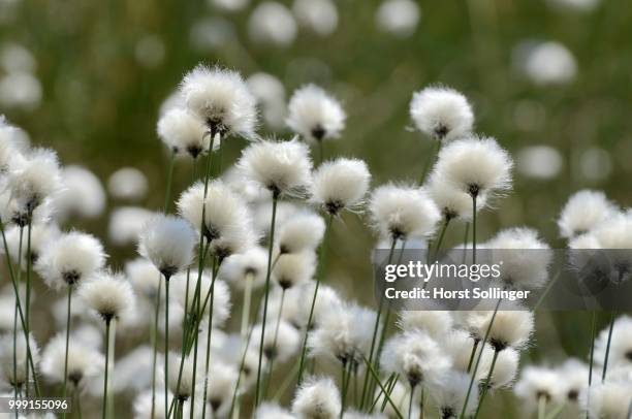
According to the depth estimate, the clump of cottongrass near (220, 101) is 63 cm from the camera.
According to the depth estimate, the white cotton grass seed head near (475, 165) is 64 cm from the camera.
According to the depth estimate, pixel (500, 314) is 61 cm from the camera.
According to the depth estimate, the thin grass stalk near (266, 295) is 66 cm from the camera.
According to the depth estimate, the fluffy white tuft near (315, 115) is 76 cm from the camera.
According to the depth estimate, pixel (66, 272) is 65 cm from the camera.
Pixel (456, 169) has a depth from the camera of 64 cm.
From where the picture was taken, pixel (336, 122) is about 77 cm away.
